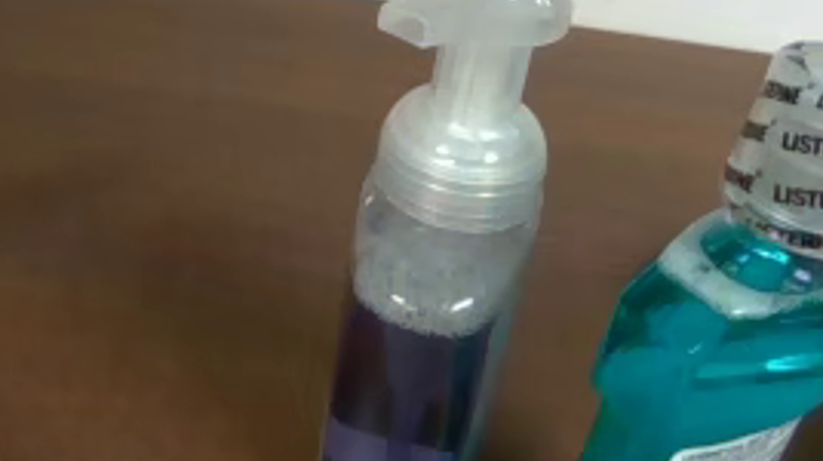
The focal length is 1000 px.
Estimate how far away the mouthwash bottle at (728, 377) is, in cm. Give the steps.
Actual size ~ 4.2 cm
Endpoints: (614, 316), (798, 414)
Size in pixels = sqrt((798 - 614)**2 + (414 - 316)**2) = 208 px
Distance = focal length * actual size / size in pixels = 1000 * 4.2 / 208 = 20.2 cm
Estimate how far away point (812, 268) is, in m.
0.196
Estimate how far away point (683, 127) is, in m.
0.533
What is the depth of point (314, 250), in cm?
40.3
